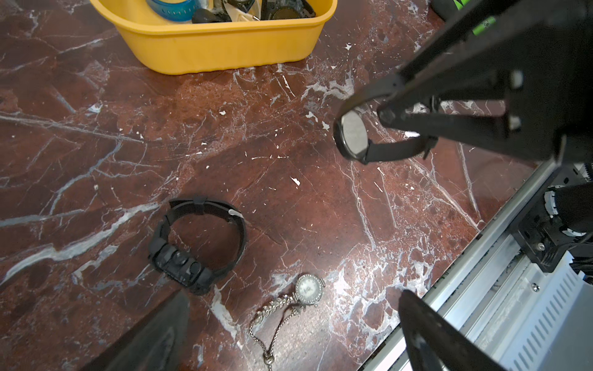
Sideways bump of the black-strapped watch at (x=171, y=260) with the gripper: leading edge is left or right, camera view? Answer: left
Hit the black-strapped watch from its left side, as seen in the image: would it move toward the picture's middle? Answer: yes
Suppose another picture is butted against this photo's right edge. Is the yellow storage box at (x=174, y=48) nearer that shared border than the opposite edge? Answer: no
